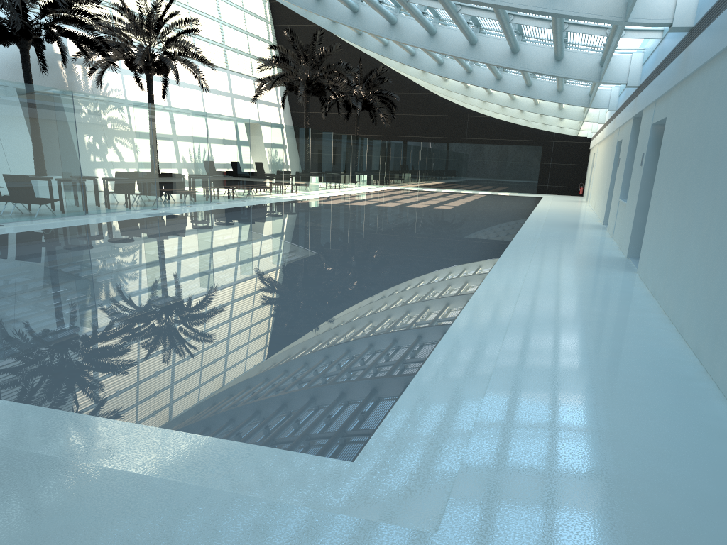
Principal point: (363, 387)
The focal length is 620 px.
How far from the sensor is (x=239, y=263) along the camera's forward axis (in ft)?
30.3

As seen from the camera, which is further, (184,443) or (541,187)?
(541,187)

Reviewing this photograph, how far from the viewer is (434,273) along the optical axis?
9.13 m

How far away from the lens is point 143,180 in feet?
53.4

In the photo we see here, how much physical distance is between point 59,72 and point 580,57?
17.9 metres

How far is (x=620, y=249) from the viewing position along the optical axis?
12455mm

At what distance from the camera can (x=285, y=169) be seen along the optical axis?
24.6m

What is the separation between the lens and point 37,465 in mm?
3053

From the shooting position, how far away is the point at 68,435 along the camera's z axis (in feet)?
11.3

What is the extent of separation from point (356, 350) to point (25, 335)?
283 centimetres

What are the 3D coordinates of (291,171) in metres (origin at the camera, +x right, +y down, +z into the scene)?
(-2.92, -8.77, 25.10)

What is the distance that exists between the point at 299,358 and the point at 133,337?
153 centimetres

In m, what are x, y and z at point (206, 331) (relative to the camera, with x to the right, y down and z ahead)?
(-1.43, -0.51, 5.64)

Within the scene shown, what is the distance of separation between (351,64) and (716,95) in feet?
120

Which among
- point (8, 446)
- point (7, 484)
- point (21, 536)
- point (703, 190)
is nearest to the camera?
point (21, 536)

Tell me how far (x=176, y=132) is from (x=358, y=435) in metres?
16.5

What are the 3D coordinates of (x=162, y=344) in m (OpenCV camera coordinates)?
(-1.69, -0.36, 5.21)

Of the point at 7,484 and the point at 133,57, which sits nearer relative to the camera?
the point at 7,484

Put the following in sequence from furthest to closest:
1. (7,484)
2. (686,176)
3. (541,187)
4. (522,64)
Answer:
1. (541,187)
2. (522,64)
3. (686,176)
4. (7,484)

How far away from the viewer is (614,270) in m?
9.90

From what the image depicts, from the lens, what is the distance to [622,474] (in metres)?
3.23

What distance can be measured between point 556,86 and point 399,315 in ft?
52.5
